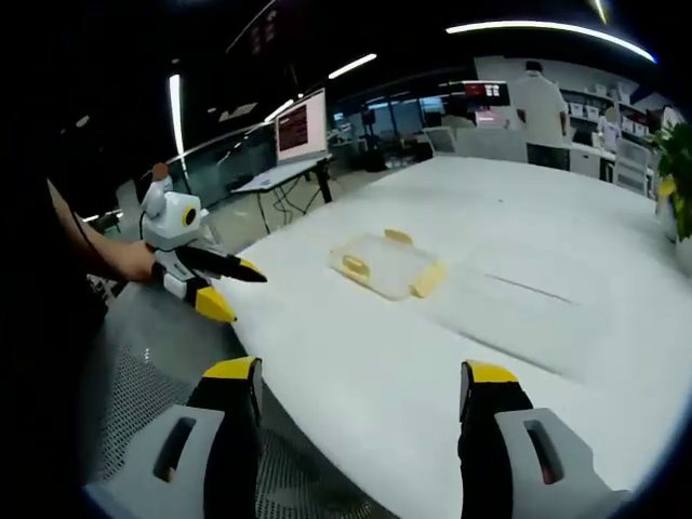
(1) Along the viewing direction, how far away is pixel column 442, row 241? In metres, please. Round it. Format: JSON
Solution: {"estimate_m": 0.38}
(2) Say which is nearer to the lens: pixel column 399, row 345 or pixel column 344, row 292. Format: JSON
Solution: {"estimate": "pixel column 399, row 345"}
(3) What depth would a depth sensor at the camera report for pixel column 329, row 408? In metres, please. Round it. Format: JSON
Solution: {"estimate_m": 0.19}
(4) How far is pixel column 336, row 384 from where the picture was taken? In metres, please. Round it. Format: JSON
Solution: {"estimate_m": 0.21}
